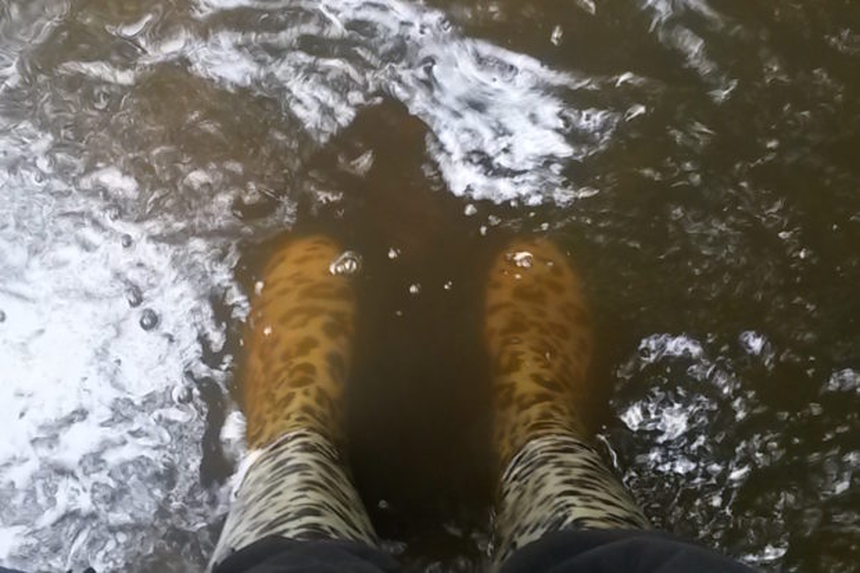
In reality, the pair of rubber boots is 1.0 feet wide.
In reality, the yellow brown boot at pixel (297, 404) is 0.3 feet wide.
